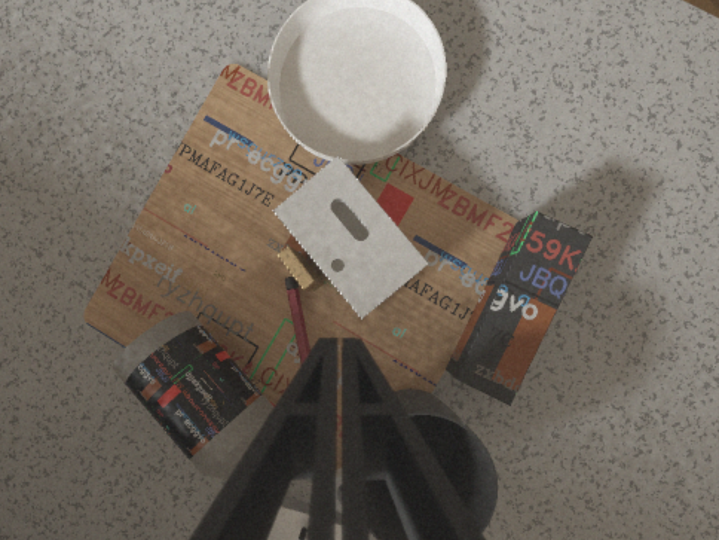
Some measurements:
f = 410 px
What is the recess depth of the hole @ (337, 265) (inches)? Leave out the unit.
0.2

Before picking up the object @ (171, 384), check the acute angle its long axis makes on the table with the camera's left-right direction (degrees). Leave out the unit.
48

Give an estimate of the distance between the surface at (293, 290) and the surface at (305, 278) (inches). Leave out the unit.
1.8

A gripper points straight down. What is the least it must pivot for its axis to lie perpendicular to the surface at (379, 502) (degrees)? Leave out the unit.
86

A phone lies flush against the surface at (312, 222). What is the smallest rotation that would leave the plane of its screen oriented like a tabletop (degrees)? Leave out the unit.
0

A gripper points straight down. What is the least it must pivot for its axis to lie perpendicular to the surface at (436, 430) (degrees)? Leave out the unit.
0

